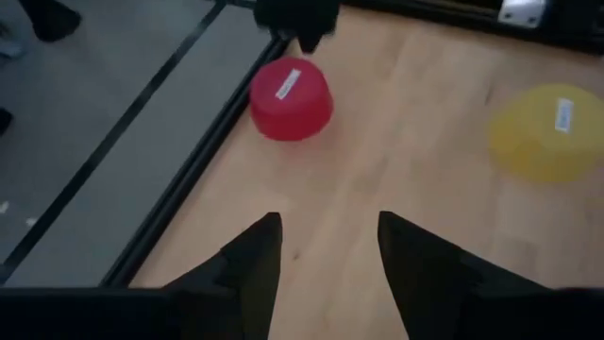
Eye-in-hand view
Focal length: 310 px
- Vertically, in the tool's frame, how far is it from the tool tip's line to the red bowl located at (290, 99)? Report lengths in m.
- 0.010 m up.
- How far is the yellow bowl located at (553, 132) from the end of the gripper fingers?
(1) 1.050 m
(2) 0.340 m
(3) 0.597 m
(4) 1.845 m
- (2)
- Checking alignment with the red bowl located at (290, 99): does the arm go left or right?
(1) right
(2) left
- (2)
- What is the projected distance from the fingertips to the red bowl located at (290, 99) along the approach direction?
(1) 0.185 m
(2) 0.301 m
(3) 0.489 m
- (2)
